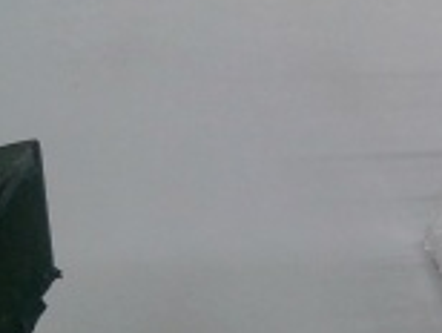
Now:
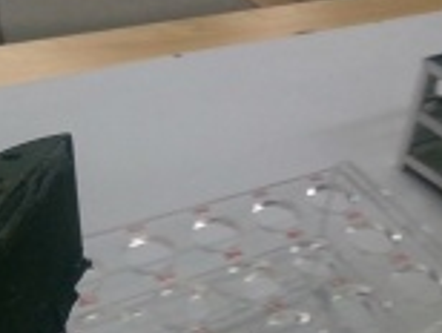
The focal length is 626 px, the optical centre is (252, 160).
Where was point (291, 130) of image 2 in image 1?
out of view
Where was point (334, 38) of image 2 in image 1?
out of view
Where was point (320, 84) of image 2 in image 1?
out of view
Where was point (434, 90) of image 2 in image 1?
out of view
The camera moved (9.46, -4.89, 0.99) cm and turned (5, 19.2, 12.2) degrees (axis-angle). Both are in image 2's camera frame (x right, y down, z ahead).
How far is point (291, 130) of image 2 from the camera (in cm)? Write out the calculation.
Same point in image 1: out of view, so can't triangulate
Depth by eye ~ 39.8 cm
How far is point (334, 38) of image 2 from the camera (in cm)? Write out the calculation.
Same point in image 1: out of view, so can't triangulate
Depth by eye ~ 52.4 cm
